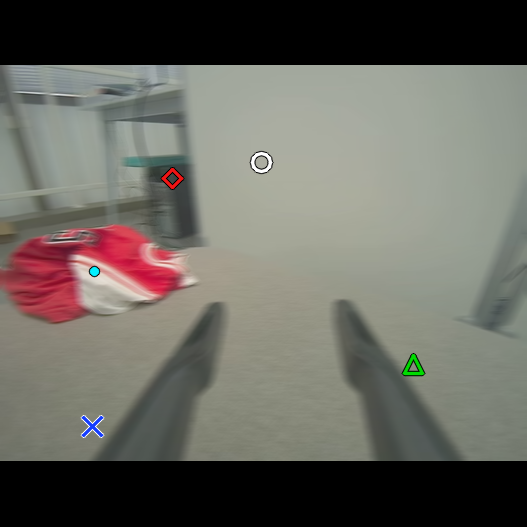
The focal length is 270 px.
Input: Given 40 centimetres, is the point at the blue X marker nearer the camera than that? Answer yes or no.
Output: yes
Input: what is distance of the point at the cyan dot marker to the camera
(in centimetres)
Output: 35.5 centimetres
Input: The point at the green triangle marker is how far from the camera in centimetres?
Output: 25.8 centimetres
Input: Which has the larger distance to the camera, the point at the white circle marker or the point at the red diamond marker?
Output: the point at the red diamond marker
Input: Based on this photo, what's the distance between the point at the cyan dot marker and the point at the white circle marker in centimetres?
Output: 59.3 centimetres
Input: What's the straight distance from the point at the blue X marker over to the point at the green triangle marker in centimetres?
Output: 28.4 centimetres
